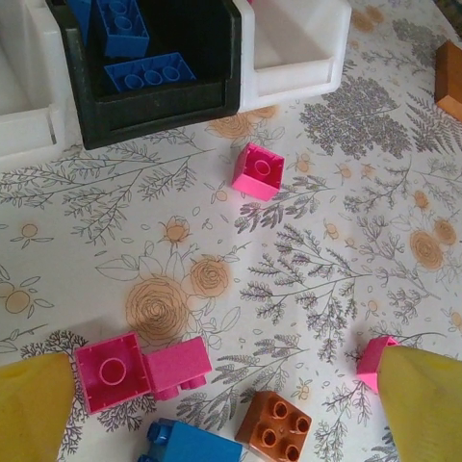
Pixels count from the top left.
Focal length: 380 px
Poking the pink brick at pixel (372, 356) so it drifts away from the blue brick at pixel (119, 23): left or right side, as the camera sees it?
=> Left
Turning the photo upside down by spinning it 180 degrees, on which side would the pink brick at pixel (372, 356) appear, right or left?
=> Left
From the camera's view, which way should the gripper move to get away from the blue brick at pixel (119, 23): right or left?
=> Right
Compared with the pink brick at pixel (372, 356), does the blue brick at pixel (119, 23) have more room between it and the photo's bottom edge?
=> Yes
